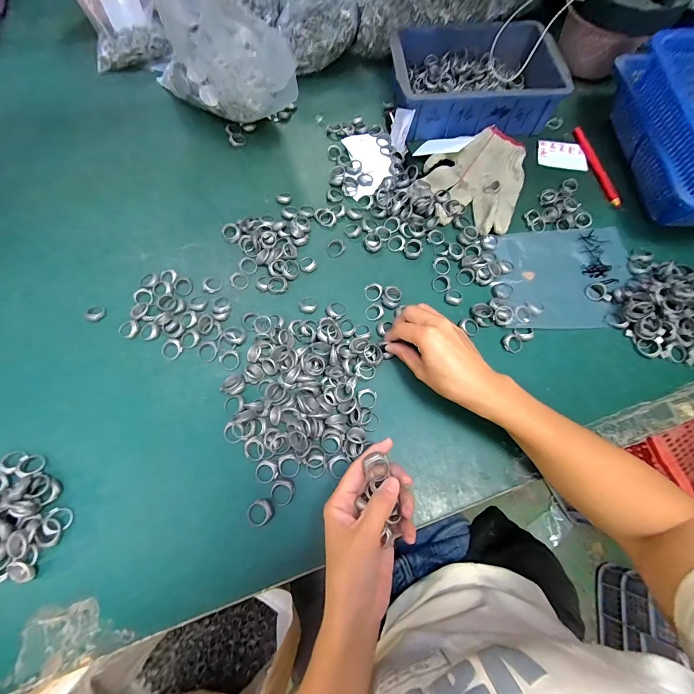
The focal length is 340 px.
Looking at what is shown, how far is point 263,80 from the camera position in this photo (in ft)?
1.639

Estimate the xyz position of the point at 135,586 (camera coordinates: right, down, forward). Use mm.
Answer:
(-194, 220, 312)

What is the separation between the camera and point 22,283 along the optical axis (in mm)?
431

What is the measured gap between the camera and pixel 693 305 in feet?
1.291

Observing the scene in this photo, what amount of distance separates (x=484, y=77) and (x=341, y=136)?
0.266 metres

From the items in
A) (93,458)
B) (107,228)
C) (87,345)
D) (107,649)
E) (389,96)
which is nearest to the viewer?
(107,649)

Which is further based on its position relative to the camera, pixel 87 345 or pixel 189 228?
pixel 189 228

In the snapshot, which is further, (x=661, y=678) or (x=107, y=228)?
(x=107, y=228)

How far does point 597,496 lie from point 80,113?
0.858 meters

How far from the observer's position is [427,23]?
55.8 cm

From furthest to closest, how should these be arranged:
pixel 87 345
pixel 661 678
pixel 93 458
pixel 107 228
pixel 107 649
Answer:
pixel 107 228, pixel 87 345, pixel 93 458, pixel 107 649, pixel 661 678

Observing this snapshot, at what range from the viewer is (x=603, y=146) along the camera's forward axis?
1.846ft

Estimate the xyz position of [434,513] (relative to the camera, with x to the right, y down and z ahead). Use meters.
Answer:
(0.086, 0.163, 0.333)

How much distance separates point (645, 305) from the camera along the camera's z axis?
1.312 ft

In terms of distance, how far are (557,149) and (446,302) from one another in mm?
359

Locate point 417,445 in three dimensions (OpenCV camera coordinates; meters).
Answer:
(0.075, 0.105, 0.360)

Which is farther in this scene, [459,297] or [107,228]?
[107,228]

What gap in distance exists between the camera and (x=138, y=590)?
0.310 m

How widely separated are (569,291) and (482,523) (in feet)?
1.145

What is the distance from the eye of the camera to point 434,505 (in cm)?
33.6

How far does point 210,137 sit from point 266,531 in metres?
0.568

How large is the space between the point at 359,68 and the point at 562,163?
397 millimetres

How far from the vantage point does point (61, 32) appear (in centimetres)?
61.2
